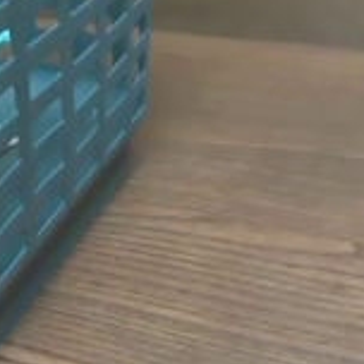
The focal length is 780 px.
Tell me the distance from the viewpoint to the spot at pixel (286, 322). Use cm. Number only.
35.8
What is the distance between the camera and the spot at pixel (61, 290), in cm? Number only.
38.4
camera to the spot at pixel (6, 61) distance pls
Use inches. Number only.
12.0
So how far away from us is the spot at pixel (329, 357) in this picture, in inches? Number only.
13.3
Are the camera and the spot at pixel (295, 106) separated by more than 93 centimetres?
No.
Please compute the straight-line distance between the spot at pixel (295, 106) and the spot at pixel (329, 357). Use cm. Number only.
23.7
